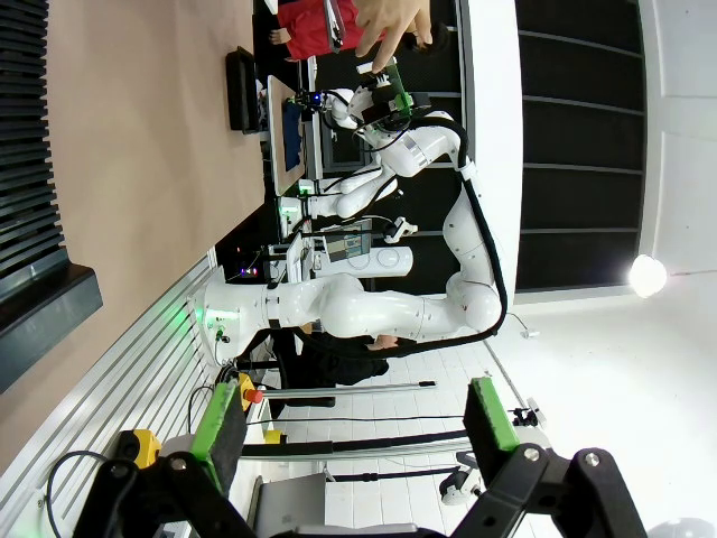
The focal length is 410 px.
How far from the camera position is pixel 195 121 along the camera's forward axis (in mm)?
576

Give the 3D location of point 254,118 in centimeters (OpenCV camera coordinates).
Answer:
(-23.5, -35.8, 86.1)

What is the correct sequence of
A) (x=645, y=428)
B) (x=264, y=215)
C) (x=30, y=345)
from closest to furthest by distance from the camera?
1. (x=30, y=345)
2. (x=264, y=215)
3. (x=645, y=428)

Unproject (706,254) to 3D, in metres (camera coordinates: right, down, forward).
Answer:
(4.473, -0.258, 3.820)

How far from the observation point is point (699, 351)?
3.685 metres

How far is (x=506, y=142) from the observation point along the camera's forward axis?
14.902 ft

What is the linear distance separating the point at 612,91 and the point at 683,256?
96.88 inches

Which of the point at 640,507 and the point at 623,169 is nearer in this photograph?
the point at 640,507

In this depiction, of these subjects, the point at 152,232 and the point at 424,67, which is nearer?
the point at 152,232

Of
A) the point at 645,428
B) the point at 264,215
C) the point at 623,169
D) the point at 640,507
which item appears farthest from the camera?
the point at 623,169

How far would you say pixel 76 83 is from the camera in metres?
0.270

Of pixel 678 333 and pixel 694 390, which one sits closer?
pixel 694 390

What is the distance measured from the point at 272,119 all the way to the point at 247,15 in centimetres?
94.8

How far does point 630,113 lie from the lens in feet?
14.799

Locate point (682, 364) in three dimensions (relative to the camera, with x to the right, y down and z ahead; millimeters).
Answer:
(3809, 1051, 3583)

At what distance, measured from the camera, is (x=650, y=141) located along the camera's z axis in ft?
15.010

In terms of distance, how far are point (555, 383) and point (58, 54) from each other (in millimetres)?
4437

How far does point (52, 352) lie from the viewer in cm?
24.8

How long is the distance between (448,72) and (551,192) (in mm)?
2071

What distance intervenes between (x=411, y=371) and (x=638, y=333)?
3.030 m

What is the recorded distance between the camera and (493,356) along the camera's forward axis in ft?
13.990

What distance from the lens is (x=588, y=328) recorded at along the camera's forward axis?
15.073 ft

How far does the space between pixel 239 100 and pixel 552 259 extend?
5.413 meters
